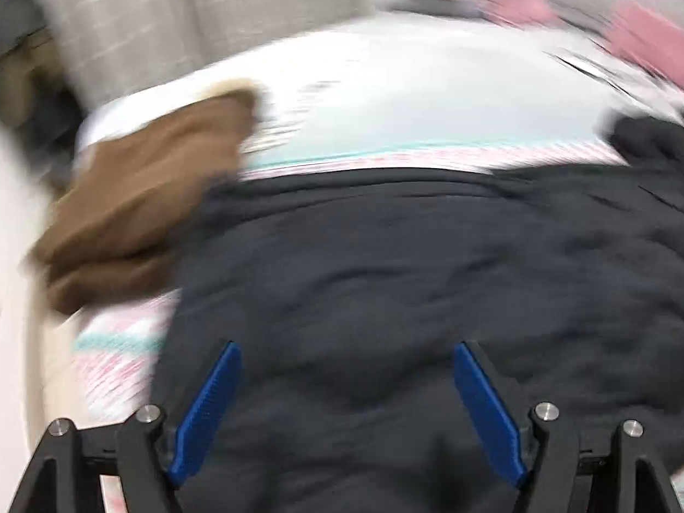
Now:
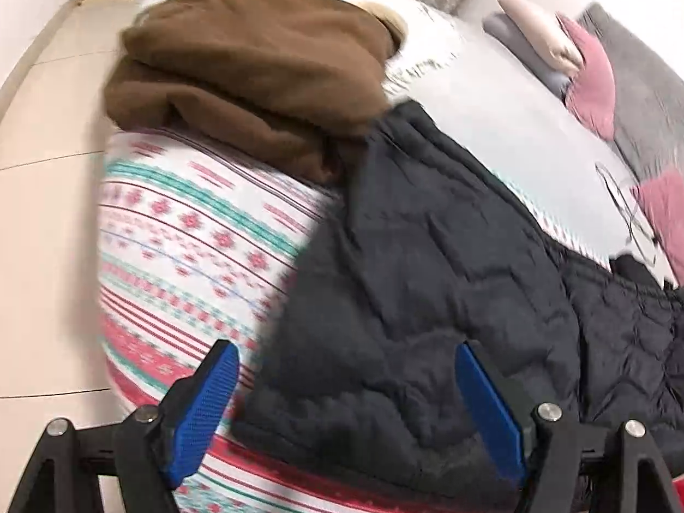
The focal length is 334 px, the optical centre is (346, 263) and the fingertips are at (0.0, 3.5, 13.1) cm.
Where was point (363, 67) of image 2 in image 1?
[194, 161]
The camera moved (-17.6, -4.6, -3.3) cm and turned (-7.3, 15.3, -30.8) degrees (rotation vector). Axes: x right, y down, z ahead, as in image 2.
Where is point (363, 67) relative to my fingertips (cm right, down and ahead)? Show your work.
Same point in image 1: (194, 161)
Lens distortion: too large to triangulate
Estimated depth ≈ 27.2 cm
Right of the camera ≈ 1.6 cm
Down from the camera ≈ -18.2 cm
Offset = (right, down, depth) - fingertips = (1.6, -18.2, 27.2) - (0.0, 3.5, 13.1) = (1.6, -21.7, 14.1) cm
Between the fingers? no
